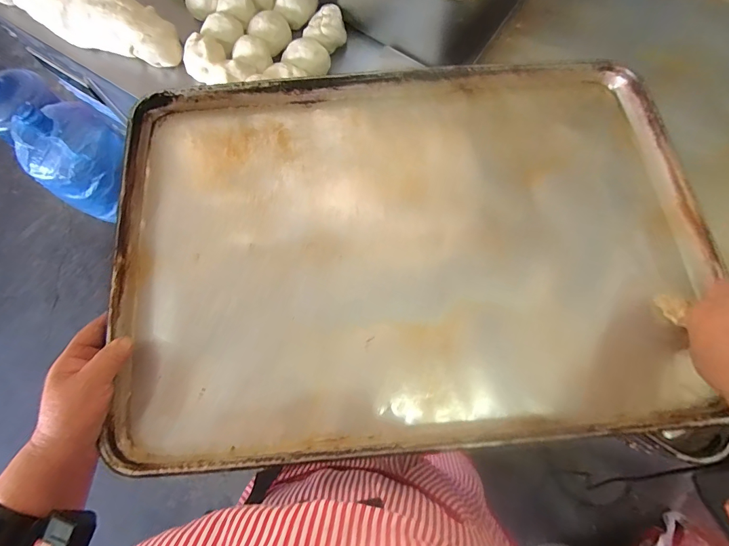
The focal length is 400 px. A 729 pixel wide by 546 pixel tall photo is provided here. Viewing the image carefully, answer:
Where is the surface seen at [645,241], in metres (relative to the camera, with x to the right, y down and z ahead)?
(0.295, -0.036, 0.453)

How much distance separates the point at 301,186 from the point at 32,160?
109.3cm

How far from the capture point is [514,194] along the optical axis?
462 millimetres

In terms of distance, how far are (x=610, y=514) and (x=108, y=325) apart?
1342 millimetres

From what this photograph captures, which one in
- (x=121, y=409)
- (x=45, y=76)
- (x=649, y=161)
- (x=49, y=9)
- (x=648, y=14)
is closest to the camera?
(x=121, y=409)

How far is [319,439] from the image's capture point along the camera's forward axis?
0.375 metres

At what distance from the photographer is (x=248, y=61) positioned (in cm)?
56.2

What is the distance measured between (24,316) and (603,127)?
5.774 feet

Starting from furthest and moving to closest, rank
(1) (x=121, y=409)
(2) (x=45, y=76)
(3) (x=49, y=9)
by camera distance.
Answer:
(2) (x=45, y=76), (3) (x=49, y=9), (1) (x=121, y=409)

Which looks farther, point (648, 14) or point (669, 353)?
point (648, 14)

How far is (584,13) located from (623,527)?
1.227 m

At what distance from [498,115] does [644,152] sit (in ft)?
0.535

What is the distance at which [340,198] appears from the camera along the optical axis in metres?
0.442

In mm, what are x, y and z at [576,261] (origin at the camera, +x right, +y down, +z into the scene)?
(220, -15, 444)

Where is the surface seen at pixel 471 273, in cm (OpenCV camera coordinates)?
(11.0, -0.1, 43.2)

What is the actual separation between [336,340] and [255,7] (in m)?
0.551

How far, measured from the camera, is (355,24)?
612mm

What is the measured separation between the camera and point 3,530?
278mm

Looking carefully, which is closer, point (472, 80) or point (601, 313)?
point (601, 313)

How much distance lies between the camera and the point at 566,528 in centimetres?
116.2

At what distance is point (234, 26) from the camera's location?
1.929 feet

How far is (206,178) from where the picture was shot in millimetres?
437

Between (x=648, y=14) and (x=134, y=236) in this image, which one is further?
(x=648, y=14)
